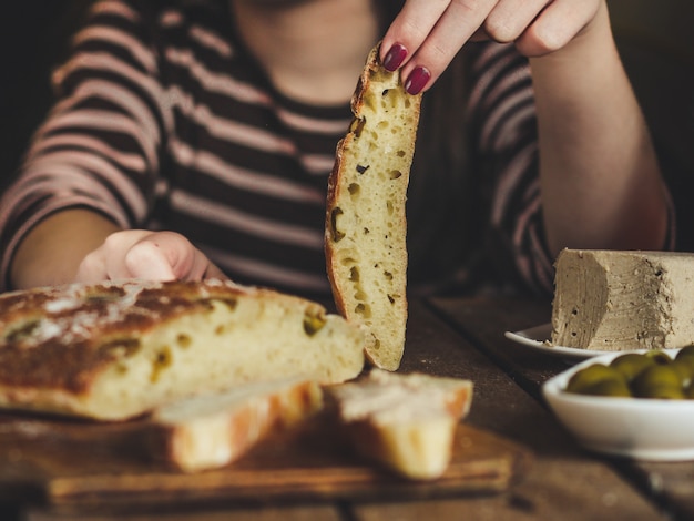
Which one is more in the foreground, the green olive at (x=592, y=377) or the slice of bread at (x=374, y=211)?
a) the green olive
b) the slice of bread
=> a)
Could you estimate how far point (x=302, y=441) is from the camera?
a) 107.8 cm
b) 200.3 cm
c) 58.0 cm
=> c)
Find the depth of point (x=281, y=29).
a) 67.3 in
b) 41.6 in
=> b)
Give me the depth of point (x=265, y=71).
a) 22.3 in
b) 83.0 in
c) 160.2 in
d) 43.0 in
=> d)
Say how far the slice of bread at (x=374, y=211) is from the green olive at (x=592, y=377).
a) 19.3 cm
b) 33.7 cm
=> a)
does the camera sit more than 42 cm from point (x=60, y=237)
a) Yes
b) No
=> a)
